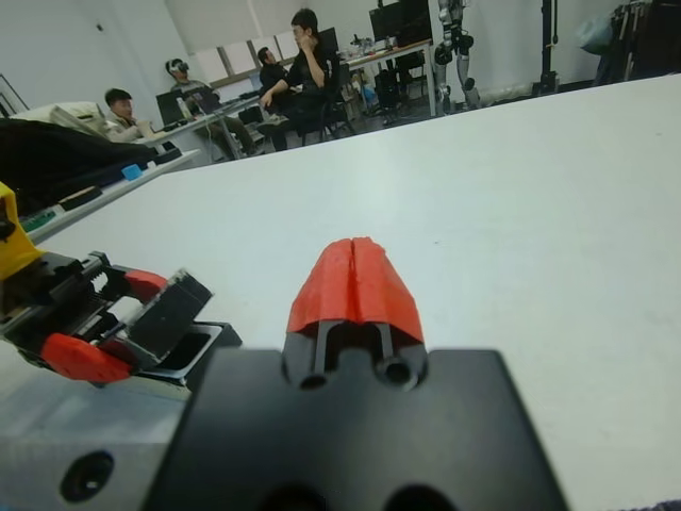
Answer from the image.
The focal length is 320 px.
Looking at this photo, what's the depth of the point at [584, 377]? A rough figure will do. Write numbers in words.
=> Five inches.
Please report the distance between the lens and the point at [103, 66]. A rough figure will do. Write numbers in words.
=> One hundred inches.
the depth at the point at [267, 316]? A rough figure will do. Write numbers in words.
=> Nine inches.
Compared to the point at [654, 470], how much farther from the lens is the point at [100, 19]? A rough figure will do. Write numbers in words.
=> Ninety-five inches.
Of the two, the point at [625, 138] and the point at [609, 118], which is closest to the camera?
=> The point at [625, 138].
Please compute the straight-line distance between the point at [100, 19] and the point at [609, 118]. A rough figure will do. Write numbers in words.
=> One hundred forty-seven inches.
